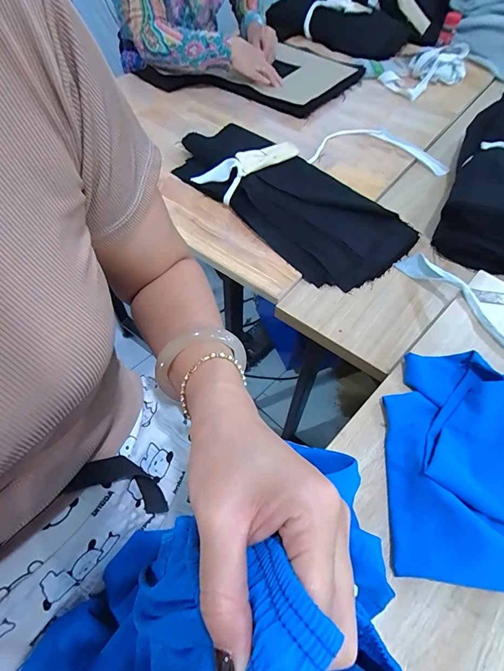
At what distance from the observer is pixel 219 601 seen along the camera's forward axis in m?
0.141

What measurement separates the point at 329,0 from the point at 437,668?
5.177 feet

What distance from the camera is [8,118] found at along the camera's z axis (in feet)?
0.563

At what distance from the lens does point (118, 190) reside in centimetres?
24.6

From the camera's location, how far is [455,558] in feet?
1.064

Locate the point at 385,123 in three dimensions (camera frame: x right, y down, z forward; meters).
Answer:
(0.338, -0.535, 0.920)

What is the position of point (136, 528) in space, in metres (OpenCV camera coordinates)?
(-0.109, 0.182, 0.343)

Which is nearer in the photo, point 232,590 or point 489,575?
point 232,590

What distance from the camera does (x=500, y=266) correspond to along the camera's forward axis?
0.614 metres

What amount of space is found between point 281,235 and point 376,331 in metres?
0.231

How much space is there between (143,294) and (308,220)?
39.0cm

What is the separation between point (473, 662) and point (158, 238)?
0.444m

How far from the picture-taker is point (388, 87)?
0.998 m

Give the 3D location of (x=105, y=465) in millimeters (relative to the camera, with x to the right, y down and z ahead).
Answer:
(-130, 116, 325)

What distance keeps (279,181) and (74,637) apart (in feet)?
2.237

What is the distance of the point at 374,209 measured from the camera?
639 millimetres

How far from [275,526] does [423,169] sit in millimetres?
859

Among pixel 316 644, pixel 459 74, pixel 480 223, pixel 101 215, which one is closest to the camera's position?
pixel 316 644

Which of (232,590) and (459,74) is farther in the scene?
(459,74)

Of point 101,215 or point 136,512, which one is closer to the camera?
point 101,215

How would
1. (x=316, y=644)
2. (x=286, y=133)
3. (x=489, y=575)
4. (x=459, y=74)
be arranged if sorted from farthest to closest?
(x=459, y=74), (x=286, y=133), (x=489, y=575), (x=316, y=644)

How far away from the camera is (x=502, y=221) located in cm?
57.7

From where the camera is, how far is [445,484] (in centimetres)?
35.1
